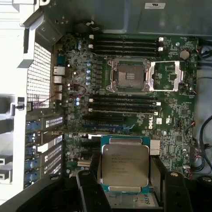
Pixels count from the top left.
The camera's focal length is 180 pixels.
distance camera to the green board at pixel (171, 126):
15.0 in.
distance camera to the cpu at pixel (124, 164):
6.2 in.
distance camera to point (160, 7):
10.7 in.
